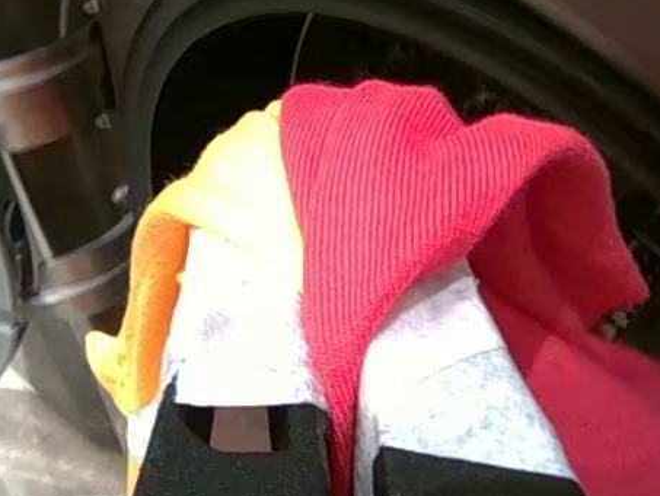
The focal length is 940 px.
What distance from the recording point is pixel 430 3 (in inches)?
11.42

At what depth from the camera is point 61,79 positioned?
47.3cm

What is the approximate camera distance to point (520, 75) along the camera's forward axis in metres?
0.282

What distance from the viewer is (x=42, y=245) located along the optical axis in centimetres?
54.9

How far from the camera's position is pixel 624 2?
0.528 feet

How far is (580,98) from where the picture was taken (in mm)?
273

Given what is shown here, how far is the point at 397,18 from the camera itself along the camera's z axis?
11.90 inches

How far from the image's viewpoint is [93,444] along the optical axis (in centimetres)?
105.3
